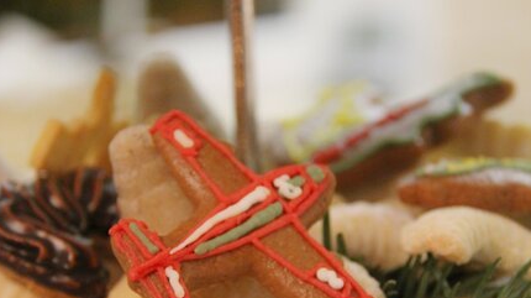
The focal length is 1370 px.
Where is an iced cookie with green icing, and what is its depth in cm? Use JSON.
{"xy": [393, 130], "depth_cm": 47.4}
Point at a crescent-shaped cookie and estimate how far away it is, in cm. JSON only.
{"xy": [479, 240], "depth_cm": 39.9}
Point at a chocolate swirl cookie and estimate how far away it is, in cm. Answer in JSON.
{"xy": [52, 230], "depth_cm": 41.3}
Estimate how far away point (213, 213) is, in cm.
38.2
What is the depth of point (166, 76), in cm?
49.5
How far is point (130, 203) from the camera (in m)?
0.408
